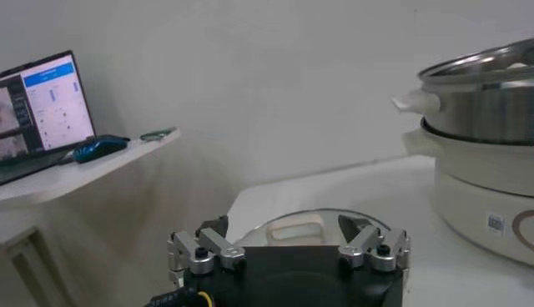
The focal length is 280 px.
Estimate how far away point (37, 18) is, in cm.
78.7
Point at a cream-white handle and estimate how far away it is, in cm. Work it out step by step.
Position in the image: (420, 145)
Edges: (421, 155), (424, 131)
Size in pixels = √((424 - 421)² + (155 - 131)²) = 24 px
True size ≈ 3.5 cm
Depth = focal length × true size / size in pixels = 280 × 3.5 / 24 = 40.8 cm
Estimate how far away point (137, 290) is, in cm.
101.5
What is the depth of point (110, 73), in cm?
79.0
